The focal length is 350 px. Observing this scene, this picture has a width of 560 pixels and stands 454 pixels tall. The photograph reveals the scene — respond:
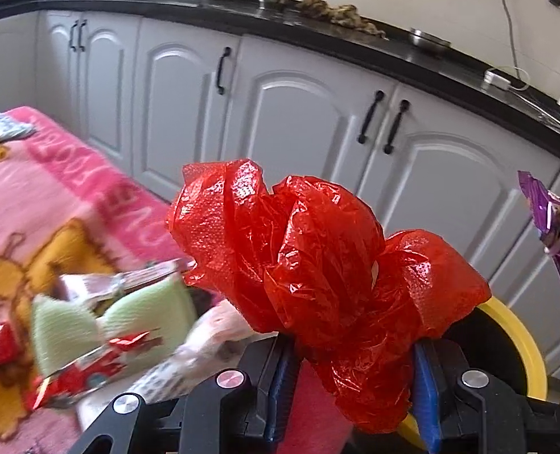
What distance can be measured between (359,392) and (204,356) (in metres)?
0.14

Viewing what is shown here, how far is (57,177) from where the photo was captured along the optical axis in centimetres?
40.8

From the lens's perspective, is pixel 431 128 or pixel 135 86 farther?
pixel 135 86

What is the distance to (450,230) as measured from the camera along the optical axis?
2.438 ft

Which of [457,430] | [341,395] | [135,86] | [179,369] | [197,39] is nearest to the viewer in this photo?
[457,430]

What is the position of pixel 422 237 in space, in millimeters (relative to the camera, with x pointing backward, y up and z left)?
(-103, -3, -44)

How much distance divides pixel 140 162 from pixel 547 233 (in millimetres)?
1237

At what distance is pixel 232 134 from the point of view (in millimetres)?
917

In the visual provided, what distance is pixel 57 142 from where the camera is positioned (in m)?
0.47

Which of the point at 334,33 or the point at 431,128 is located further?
the point at 334,33

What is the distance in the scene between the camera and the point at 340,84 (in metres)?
0.71

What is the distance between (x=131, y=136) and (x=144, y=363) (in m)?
1.10

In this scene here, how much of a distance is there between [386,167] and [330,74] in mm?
243

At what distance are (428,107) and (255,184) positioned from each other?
2.171 ft

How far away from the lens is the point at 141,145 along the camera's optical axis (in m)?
1.12

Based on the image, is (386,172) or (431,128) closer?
(431,128)

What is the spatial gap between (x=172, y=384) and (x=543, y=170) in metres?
0.74

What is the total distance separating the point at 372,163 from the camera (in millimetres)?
764

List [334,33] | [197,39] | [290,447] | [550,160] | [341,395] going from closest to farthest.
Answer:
[341,395] → [290,447] → [550,160] → [334,33] → [197,39]

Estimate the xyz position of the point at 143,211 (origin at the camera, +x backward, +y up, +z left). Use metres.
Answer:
(-0.391, 0.018, 0.162)

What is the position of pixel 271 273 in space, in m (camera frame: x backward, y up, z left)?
(-0.088, -0.012, 0.002)

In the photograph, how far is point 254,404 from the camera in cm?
7.6

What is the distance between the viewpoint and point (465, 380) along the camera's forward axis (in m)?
0.07
